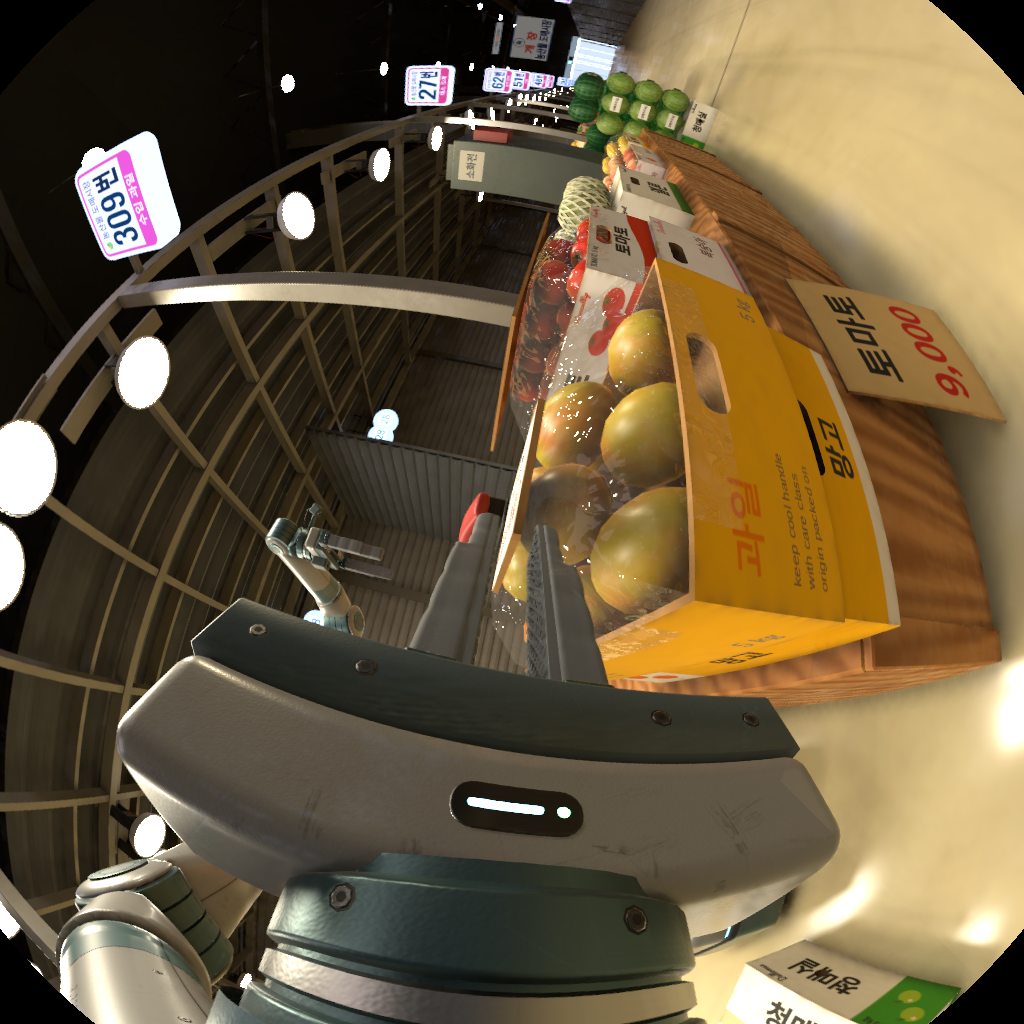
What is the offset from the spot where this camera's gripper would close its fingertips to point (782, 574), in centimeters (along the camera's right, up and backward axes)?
(13.8, -1.7, 3.8)

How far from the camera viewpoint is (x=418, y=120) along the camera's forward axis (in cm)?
260.3

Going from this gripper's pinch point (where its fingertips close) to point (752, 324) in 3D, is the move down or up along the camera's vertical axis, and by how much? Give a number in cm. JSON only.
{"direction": "up", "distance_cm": 18.0}

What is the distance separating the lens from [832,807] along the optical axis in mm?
445

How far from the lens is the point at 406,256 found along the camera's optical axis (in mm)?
4478

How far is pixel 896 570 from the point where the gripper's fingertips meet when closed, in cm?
38.7

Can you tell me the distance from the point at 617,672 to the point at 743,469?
298mm

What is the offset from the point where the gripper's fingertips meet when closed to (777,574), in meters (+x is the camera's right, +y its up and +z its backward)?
(0.134, -0.017, 0.038)

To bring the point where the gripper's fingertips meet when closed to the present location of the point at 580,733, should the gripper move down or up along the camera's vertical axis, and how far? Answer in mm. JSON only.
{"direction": "down", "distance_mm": 24}

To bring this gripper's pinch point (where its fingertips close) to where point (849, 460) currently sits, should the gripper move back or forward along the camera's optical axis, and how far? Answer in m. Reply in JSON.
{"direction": "forward", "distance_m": 0.045}

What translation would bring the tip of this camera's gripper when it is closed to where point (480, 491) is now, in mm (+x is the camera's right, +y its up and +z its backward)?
(-271, 190, -3188)

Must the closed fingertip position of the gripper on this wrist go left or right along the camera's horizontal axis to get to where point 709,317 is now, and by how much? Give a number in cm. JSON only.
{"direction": "right", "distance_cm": 15.8}

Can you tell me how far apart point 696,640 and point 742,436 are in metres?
0.13

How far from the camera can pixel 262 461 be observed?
110.12 inches

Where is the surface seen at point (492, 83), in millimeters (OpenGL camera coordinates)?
(-341, 7497, -4034)

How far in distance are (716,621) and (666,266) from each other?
30.8cm

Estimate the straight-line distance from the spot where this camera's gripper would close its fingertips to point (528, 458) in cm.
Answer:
5.7

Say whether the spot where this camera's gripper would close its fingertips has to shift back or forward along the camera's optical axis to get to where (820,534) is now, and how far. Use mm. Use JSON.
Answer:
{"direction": "back", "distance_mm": 22}

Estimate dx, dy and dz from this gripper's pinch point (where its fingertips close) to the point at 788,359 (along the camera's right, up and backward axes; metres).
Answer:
(0.267, 0.163, -0.094)

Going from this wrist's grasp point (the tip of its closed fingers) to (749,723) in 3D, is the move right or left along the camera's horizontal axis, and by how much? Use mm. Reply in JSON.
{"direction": "right", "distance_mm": 51}
